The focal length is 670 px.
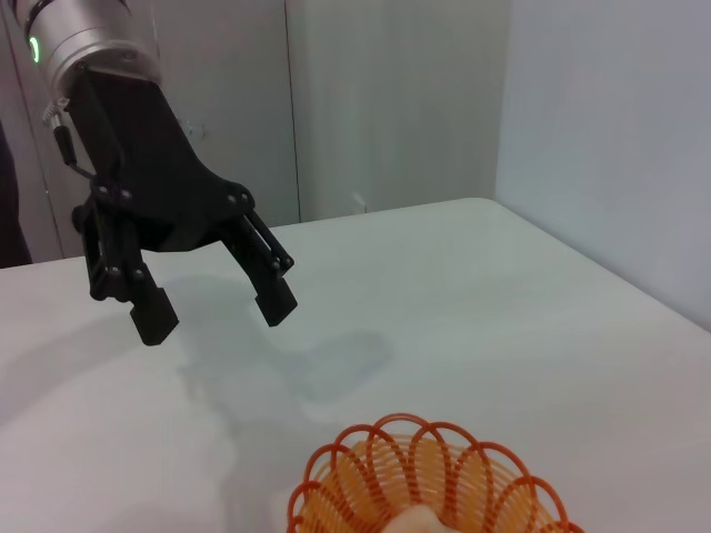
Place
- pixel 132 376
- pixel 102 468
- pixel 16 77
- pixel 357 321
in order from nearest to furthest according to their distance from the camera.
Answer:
1. pixel 102 468
2. pixel 132 376
3. pixel 357 321
4. pixel 16 77

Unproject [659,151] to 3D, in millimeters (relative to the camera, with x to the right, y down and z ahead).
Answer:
(262, -104, 601)

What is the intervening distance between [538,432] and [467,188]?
0.634 m

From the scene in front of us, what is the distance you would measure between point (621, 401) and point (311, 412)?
0.749 ft

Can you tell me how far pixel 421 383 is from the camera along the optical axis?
516 mm

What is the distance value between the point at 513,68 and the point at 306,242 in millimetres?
315

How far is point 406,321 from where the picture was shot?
0.595 metres

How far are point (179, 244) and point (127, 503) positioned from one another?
6.57 inches

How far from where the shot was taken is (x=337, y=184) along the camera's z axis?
172.1cm

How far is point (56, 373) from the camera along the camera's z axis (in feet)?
1.710

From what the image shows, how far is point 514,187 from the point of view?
2.692 feet

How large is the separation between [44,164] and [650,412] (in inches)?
75.51

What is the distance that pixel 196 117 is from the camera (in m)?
1.958

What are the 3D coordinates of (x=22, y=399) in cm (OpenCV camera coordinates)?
(-24.7, 9.5, 49.4)

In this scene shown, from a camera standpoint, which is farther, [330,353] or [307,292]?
[307,292]

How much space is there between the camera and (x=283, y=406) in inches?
19.25

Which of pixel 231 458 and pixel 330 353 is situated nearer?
pixel 231 458

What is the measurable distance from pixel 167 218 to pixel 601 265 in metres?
0.500

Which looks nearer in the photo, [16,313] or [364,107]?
[16,313]

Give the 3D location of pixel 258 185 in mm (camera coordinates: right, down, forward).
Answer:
(-326, -258, 2094)

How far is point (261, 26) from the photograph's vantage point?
186.5 cm

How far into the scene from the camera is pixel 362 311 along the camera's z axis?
610 millimetres

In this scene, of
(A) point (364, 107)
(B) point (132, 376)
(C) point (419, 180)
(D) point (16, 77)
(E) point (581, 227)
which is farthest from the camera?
(D) point (16, 77)
